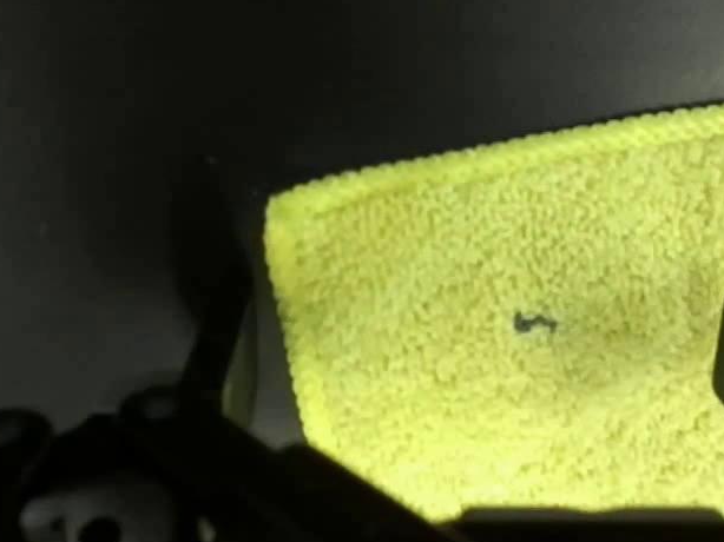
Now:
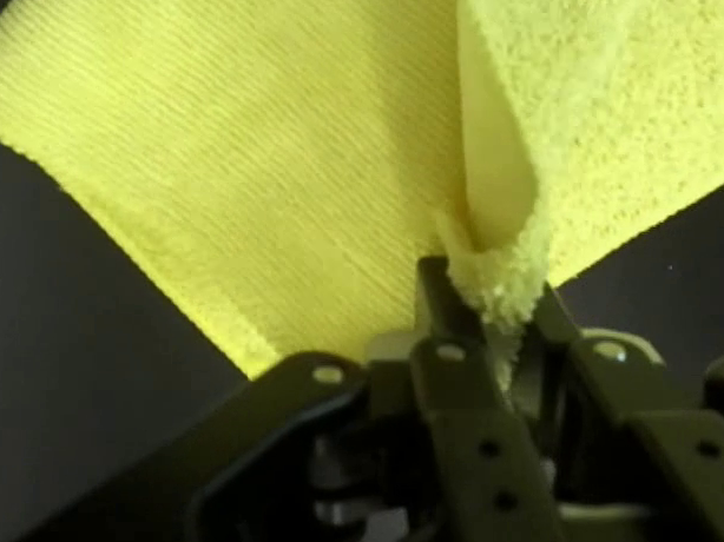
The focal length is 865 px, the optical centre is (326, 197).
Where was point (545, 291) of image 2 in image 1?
on the gripper
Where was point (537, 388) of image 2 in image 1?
on the gripper
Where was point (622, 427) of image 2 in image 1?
on the gripper
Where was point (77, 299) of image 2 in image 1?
out of view
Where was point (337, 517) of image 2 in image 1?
on the gripper
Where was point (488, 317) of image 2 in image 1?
on the gripper
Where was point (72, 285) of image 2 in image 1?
out of view
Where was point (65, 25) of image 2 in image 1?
out of view
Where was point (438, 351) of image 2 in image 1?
on the gripper
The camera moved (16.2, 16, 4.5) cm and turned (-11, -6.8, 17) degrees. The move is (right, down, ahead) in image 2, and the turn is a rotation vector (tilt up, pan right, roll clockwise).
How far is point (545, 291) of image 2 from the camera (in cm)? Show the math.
In image 1: it moves with the camera, so can't triangulate
Depth by eye ≈ 15.1 cm
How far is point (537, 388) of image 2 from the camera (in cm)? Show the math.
In image 1: it moves with the camera, so can't triangulate
Depth by eye ≈ 14.3 cm
